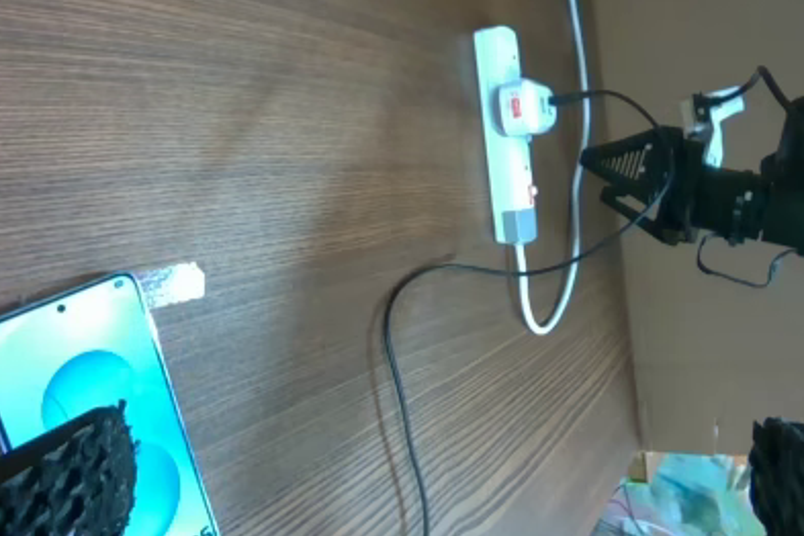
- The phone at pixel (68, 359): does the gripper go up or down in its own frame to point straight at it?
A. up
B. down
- B.
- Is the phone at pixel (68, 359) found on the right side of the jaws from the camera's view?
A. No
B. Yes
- A.
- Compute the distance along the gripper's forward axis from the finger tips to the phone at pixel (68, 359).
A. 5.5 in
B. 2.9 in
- A.
